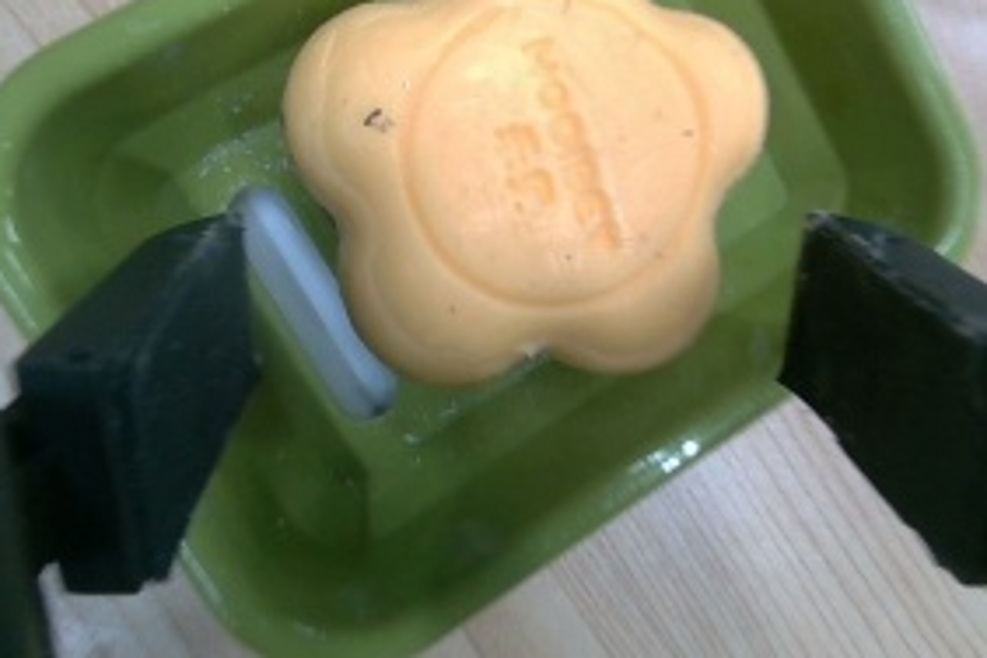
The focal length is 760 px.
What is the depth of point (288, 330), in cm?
12.0
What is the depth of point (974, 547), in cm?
6.5
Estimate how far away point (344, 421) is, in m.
0.127
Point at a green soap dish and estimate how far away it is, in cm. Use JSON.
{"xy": [372, 523], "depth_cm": 12.1}
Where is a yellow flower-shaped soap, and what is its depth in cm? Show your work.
Position in the image: (526, 113)
Opposite edges: (348, 296), (725, 29)
Apparent size = √((725 − 348)² + (296 − 29)²) = 462 px
Actual size ≈ 4.7 cm
Distance from the camera = focal length × actual size ÷ apparent size = 760 × 4.7 ÷ 462 = 7.7 cm
